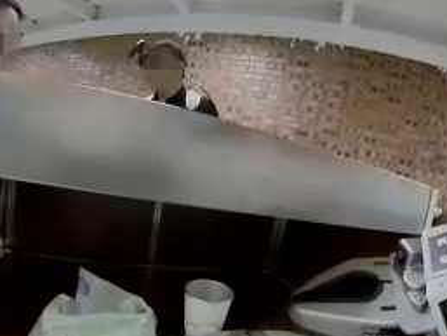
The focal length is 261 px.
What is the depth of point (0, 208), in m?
0.48
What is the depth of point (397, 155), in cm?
203.2
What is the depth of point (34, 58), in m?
2.81
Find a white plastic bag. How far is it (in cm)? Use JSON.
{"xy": [89, 326], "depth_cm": 28.8}
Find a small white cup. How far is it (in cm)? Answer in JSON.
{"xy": [207, 307], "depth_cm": 34.7}
